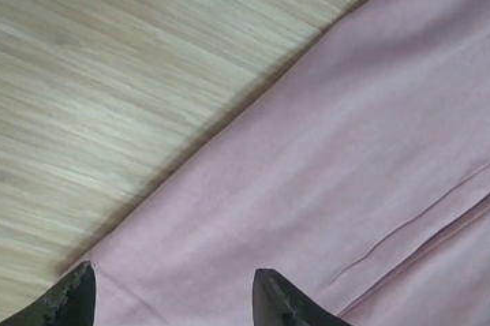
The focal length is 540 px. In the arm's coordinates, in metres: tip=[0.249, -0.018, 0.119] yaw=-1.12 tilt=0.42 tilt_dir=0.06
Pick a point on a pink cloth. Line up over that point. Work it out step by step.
Pink cloth: at (426, 173)
Going straight down, the gripper lands at: (139, 139)
Gap right in the picture: about 0.146 m
Gap up in the picture: about -0.026 m
Picture right, in the arm's axes = (cos(yaw), sin(yaw)) = (cos(-1.12), sin(-1.12)) = (0.436, -0.900)
Picture up, in the arm's axes = (-sin(yaw), cos(yaw)) = (0.900, 0.436)
Move = gap right * picture right + gap up * picture up = 0.146 * (0.436, -0.900) + (-0.026) * (0.900, 0.436) = (0.040, -0.143) m
New position = tip + move = (0.249, -0.018) + (0.040, -0.143) = (0.289, -0.161) m
Distance to move = sqrt(0.040^2 + (-0.143)^2) = 0.148 m
Lined up already (within 0.02 m)? 0.148 >= 0.02, so no
